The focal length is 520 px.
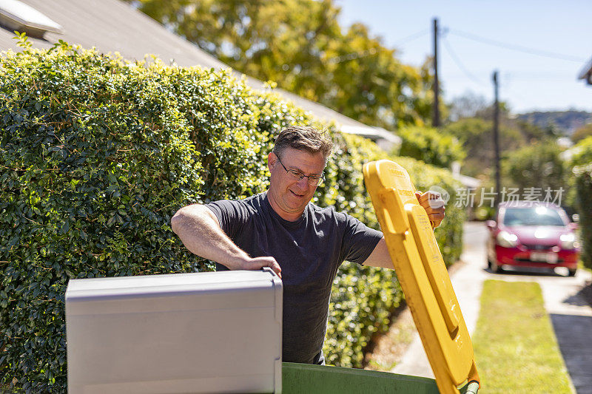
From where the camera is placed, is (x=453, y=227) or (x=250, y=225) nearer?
(x=250, y=225)

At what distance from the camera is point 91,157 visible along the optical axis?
8.09ft

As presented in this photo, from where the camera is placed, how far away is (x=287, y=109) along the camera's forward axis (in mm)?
3744

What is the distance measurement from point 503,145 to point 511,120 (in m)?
9.00

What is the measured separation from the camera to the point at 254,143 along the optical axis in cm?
335

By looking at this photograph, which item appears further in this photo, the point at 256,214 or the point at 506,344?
the point at 506,344

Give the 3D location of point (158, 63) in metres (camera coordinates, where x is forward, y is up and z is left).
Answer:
(2.96, 0.76, 0.78)

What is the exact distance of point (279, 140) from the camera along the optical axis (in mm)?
2309

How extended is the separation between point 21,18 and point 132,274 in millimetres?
2215

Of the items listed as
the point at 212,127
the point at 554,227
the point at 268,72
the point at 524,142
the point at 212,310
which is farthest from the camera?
the point at 524,142

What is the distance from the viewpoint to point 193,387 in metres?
1.38

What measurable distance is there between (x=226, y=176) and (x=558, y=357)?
4.91 meters

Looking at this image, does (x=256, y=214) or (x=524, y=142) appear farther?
(x=524, y=142)

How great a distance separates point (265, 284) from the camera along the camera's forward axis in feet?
4.65

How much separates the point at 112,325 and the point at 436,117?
2144 centimetres

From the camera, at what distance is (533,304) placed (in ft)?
28.2

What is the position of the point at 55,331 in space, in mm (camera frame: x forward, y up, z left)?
(2492, -646, 1156)

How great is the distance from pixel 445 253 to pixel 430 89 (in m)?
21.9

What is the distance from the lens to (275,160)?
2328mm

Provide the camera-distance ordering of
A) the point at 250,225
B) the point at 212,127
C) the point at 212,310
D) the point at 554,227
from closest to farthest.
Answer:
the point at 212,310
the point at 250,225
the point at 212,127
the point at 554,227

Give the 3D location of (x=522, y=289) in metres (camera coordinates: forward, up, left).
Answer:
(9.88, -1.76, -4.31)

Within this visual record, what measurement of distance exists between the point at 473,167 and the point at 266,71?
44.9 meters

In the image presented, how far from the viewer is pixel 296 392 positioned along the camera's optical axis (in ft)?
6.54
